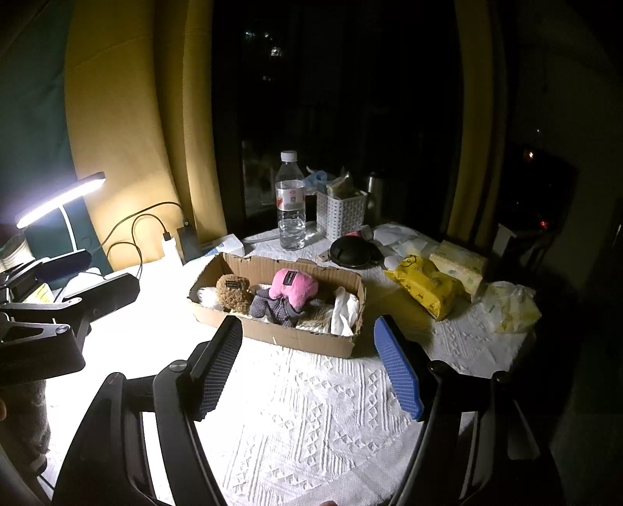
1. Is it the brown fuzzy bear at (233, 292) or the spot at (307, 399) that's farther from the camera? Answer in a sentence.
The brown fuzzy bear at (233, 292) sits farther back.
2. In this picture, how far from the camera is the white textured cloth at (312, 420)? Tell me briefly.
Around 24.7 cm.
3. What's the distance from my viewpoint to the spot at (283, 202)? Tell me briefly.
49.2 cm.
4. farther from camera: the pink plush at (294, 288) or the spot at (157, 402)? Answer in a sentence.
The pink plush at (294, 288) is the farther one.
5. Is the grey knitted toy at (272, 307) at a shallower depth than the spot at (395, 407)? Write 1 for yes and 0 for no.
0
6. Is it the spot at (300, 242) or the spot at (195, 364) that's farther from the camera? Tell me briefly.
The spot at (300, 242).
